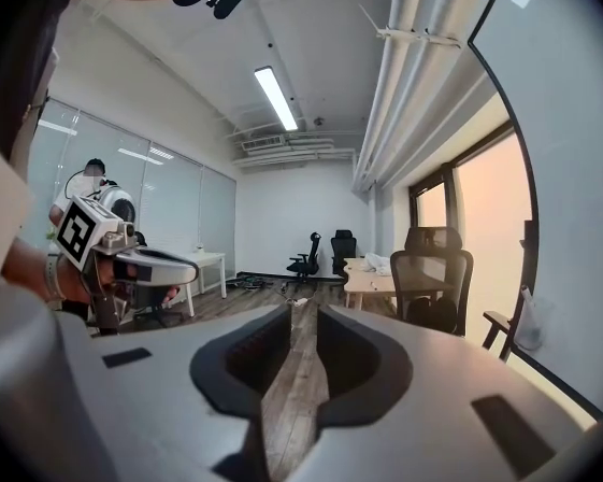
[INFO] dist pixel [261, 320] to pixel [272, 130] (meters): 3.72
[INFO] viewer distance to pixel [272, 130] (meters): 2.92
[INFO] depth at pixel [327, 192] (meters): 3.31
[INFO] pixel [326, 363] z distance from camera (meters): 0.10
